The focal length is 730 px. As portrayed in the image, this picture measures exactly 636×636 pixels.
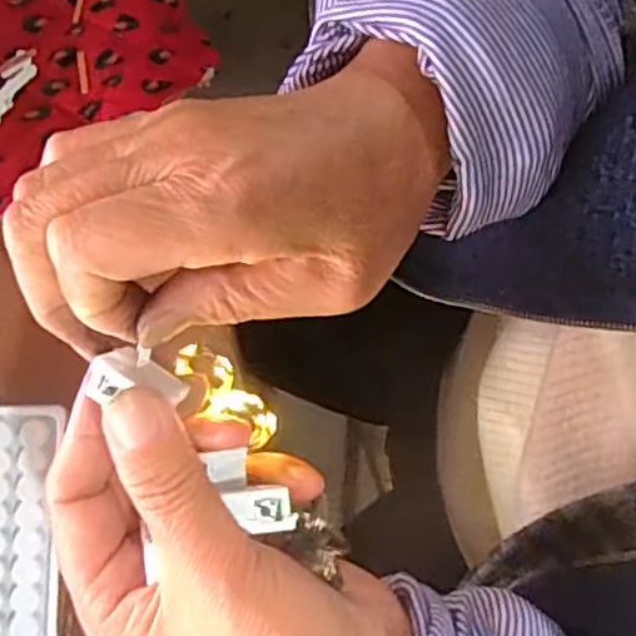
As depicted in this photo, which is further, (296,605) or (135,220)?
(296,605)

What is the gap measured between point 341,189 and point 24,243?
9.3cm

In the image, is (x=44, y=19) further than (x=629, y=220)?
Yes

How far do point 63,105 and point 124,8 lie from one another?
60mm

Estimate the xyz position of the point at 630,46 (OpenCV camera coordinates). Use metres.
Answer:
(0.109, -0.095, 0.254)

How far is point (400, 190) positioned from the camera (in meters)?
0.23

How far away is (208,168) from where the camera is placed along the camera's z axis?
0.645ft

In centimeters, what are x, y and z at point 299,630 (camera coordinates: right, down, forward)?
(-0.6, 8.8, 21.8)

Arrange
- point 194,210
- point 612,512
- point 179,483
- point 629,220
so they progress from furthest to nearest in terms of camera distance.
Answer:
1. point 612,512
2. point 629,220
3. point 179,483
4. point 194,210

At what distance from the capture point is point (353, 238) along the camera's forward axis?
21.6 cm

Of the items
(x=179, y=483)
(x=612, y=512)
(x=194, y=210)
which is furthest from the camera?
(x=612, y=512)

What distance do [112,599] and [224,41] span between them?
0.58 m

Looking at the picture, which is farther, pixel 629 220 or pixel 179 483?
pixel 629 220

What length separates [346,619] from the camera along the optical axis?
0.23 metres

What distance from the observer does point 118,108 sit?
350mm

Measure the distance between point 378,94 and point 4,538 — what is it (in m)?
0.25

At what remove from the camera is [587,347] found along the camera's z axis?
30.6 cm

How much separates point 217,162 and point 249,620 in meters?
0.13

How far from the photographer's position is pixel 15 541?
13.06 inches

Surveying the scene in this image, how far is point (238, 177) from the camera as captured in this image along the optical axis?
0.19m

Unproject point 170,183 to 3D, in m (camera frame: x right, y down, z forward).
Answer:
(-0.040, -0.037, 0.196)

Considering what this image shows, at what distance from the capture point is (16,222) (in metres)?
0.20
